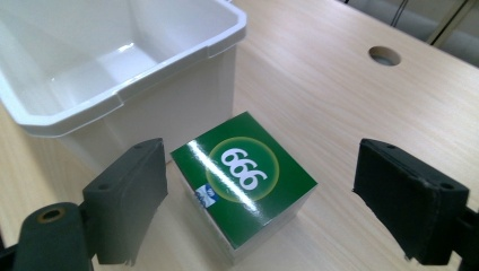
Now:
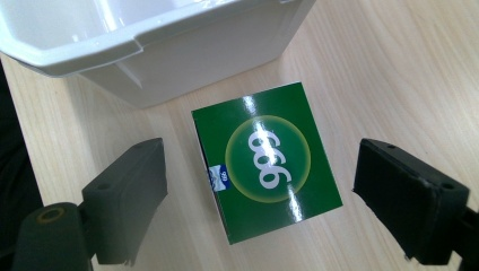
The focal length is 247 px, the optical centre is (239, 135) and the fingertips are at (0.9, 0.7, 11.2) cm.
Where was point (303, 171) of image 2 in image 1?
[274, 168]
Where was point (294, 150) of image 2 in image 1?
[261, 156]
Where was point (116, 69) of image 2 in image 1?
[102, 126]
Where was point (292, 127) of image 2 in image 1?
[252, 140]
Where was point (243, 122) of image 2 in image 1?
[213, 147]
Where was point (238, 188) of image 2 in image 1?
[226, 197]
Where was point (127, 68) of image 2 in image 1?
[110, 125]
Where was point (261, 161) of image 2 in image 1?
[237, 171]
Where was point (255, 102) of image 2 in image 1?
[218, 131]
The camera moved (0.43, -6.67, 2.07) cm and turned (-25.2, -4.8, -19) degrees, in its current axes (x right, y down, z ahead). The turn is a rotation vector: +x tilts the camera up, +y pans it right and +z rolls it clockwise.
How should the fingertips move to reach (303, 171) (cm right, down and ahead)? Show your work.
In image 1: (274, 168)
Lens distortion: small
Without the rotation = (274, 168) rotated by (25.2, 4.8, 19) degrees = (302, 72)
Shift in y = 72 - 171 = -99 px
Pixels from centre = 72 - 135 = -63 px
Depth = (focal length * move down - pixels from centre * move ahead) / shift = (247 * (-6.67) - (-63) * 2.07) / (-99) = (-1647.49 - (-130.41)) / (-99) = -1517.08 / (-99) = 15.3 cm
Right of the camera = (x - centre x) * depth / focal length = (303 - 239) * 15.3 / 247 = 4.0 cm
Down from the camera = (y - centre y) * depth / focal length = (171 - 135) * 15.3 / 247 = 2.2 cm
Offset = (right, down, depth) - fingertips = (4.0, 2.2, 15.3) - (0.9, 0.7, 11.2) = (3.1, 1.5, 4.1) cm
If I closed now, would that point be between the fingertips? no
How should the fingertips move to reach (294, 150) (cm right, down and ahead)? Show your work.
In image 1: (261, 156)
Lens distortion: small
Without the rotation = (261, 156) rotated by (25.2, 4.8, 19) degrees = (294, 56)
Shift in y = 56 - 150 = -94 px
Pixels from centre = 56 - 135 = -79 px
Depth = (focal length * move down - pixels from centre * move ahead) / shift = (247 * (-6.67) - (-79) * 2.07) / (-94) = (-1647.49 - (-163.53)) / (-94) = -1483.96 / (-94) = 15.8 cm
Right of the camera = (x - centre x) * depth / focal length = (294 - 239) * 15.8 / 247 = 3.5 cm
Down from the camera = (y - centre y) * depth / focal length = (150 - 135) * 15.8 / 247 = 1.0 cm
Offset = (right, down, depth) - fingertips = (3.5, 1.0, 15.8) - (0.9, 0.7, 11.2) = (2.6, 0.3, 4.6) cm
If I closed now, would that point be between the fingertips? no
